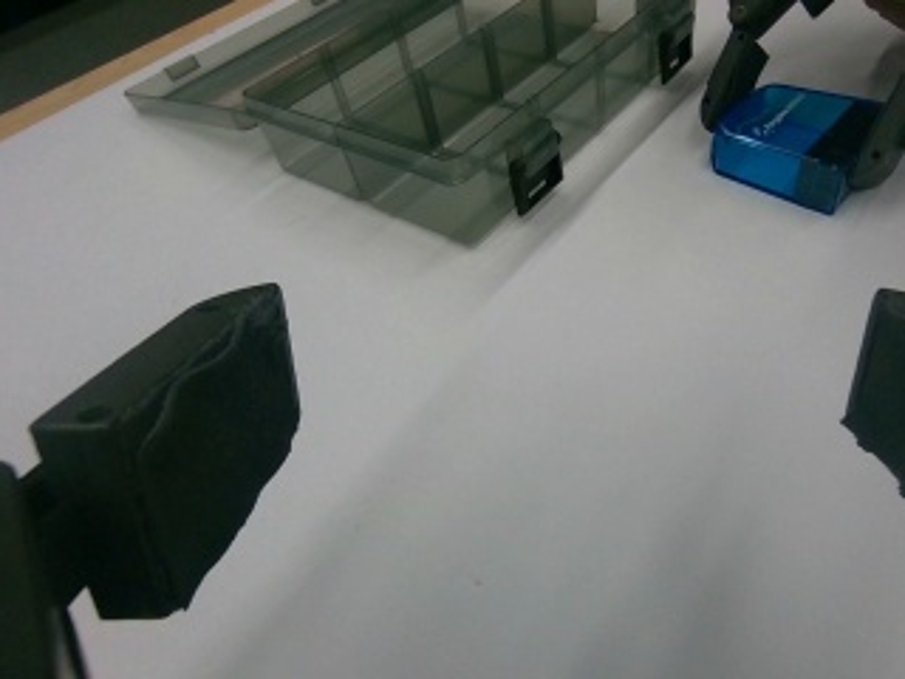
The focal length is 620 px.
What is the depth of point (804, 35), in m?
0.34
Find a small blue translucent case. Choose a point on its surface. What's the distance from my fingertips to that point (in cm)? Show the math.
Where the fingertips would meet: pixel (583, 350), depth: about 11.2 cm
Small blue translucent case: pixel (790, 137), depth: about 24.5 cm
Ahead = object depth - fingertip depth = 24.5 - 11.2 = 13.3 cm
Right of the fingertips: about 9.5 cm
Down from the fingertips: about -8.3 cm
Straight-line distance = sqrt(ahead^2 + right^2 + down^2) = sqrt(13.3^2 + 9.5^2 + (-8.3)^2) = 18.3 cm
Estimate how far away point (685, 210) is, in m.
0.25
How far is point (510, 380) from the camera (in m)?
0.20
